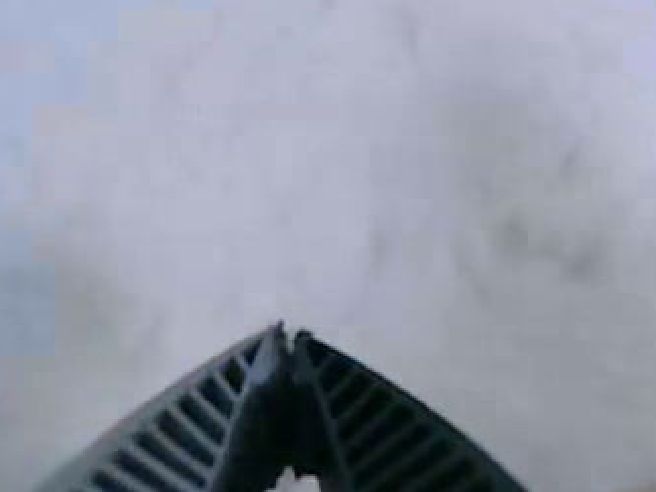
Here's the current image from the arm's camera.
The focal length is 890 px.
Camera distance of the surface at (625, 105), in cm?
Depth: 18.5 cm.
Please estimate how far the surface at (371, 205) lies from the surface at (339, 63). (in cm)
Somewhere around 2.8 cm.
What is the Euclidean distance between the surface at (524, 309) and the surface at (625, 105), in cm?
5.0 cm or so.
What's the 3D distance the surface at (105, 260) to the surface at (597, 176), in cm?
I get 9.8 cm.
I want the one farther from the camera, the surface at (105, 260) or the surface at (613, 262).
The farther one is the surface at (613, 262).
